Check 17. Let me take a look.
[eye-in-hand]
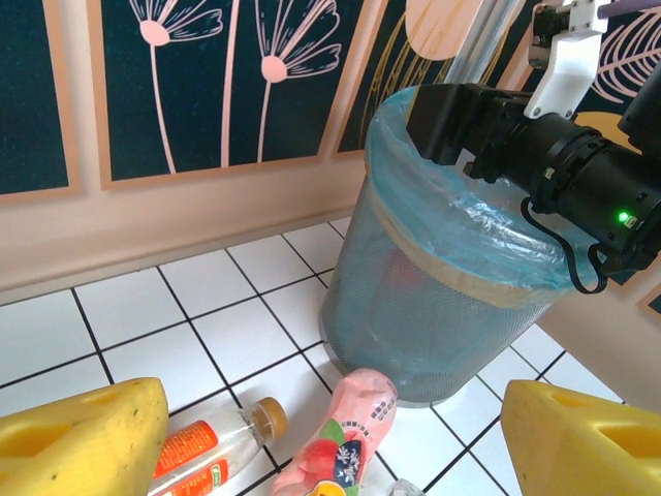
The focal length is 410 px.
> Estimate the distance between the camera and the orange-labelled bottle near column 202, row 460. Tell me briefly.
Roughly 329 mm from the viewpoint.
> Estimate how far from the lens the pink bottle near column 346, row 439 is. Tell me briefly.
374 mm from the camera.
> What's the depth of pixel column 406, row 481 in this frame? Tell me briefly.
421 mm, roughly.
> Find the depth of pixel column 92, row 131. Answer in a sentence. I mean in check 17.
It's roughly 419 mm from the lens.
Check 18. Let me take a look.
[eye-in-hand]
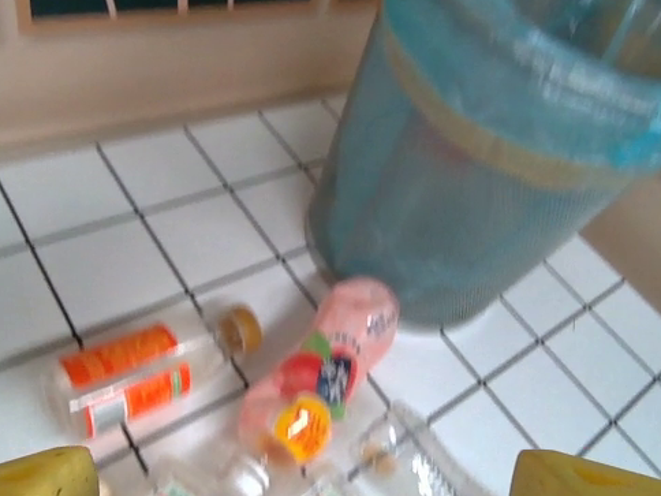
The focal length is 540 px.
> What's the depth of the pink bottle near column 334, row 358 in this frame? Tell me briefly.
Depth: 401 mm.
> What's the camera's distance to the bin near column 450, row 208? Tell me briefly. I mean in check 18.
Looks like 391 mm.
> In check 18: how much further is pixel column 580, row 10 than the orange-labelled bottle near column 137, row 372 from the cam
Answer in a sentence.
I'd say 131 mm.
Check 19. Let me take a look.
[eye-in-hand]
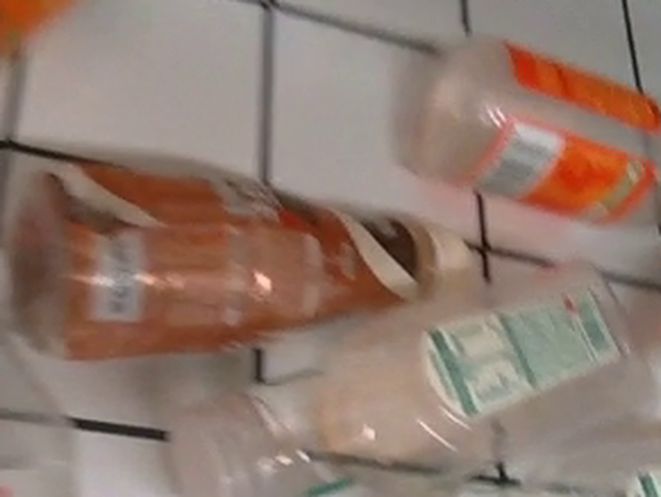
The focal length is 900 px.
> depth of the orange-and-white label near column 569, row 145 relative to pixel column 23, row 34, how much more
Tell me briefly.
Around 58 mm deeper.
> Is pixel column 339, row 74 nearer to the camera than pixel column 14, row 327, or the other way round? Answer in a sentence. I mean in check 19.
Pixel column 14, row 327 is nearer the lens.
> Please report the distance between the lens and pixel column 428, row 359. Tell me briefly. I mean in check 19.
Approximately 283 mm.
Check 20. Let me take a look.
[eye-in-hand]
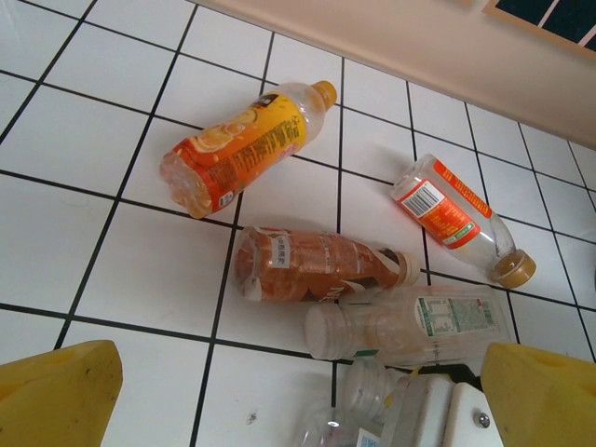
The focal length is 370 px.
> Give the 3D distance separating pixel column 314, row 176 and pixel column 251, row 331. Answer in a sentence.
My estimate is 174 mm.
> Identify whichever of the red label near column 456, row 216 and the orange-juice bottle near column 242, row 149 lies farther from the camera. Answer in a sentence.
The red label is the more distant one.
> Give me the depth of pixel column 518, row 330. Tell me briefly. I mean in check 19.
Approximately 302 mm.
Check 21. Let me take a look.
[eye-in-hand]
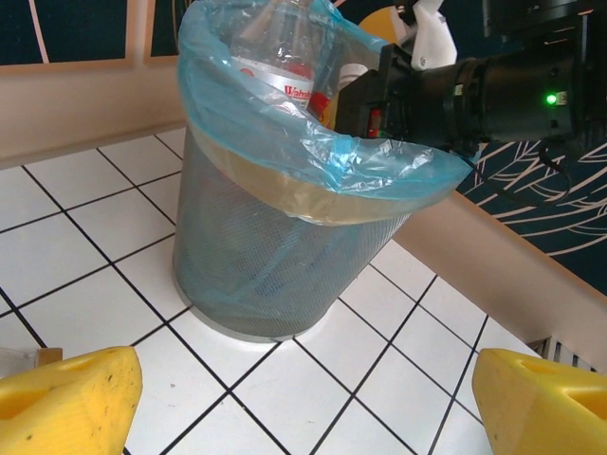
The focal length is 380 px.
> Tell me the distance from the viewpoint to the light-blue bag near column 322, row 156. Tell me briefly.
219 mm from the camera.
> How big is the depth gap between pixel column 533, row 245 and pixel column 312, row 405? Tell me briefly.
Something like 190 mm.
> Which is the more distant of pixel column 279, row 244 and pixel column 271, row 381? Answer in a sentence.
Pixel column 271, row 381 is farther.
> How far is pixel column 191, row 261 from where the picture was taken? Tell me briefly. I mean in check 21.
388 mm or so.
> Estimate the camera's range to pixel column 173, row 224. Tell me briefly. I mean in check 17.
565 mm, roughly.
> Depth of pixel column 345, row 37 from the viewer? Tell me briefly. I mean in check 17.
Roughly 535 mm from the viewpoint.
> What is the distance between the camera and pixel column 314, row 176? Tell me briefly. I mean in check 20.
Approximately 385 mm.
